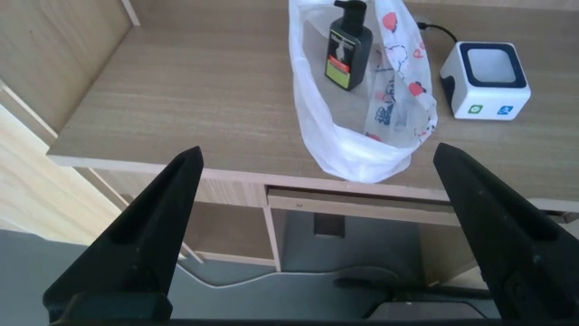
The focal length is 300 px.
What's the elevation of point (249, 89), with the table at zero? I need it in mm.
0
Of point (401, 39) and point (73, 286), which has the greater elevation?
point (73, 286)
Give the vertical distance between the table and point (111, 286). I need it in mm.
289
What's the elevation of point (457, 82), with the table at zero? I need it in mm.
43
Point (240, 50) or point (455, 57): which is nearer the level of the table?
point (240, 50)
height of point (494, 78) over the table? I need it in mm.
59
